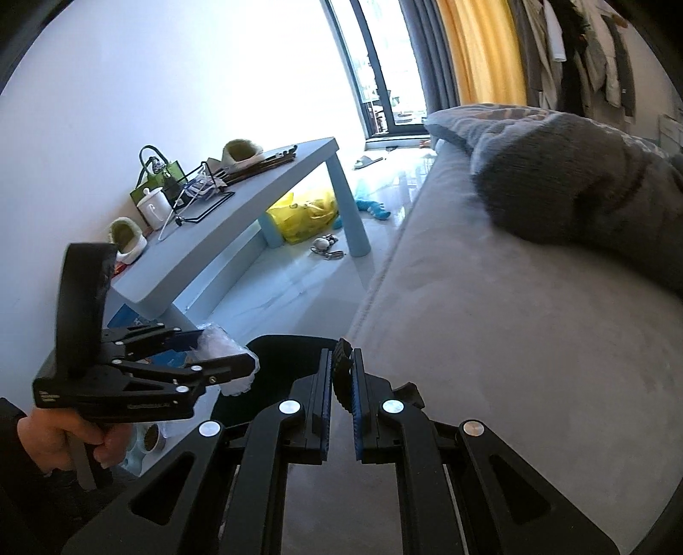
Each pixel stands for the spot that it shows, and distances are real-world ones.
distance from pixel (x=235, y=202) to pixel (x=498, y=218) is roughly 0.50 metres
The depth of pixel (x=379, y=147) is 1.98 metres.
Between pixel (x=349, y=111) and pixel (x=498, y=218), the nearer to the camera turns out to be pixel (x=498, y=218).
